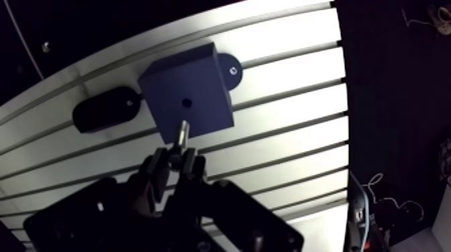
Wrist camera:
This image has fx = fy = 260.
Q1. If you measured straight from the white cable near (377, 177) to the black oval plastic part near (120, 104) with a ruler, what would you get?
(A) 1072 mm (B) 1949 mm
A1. (B)

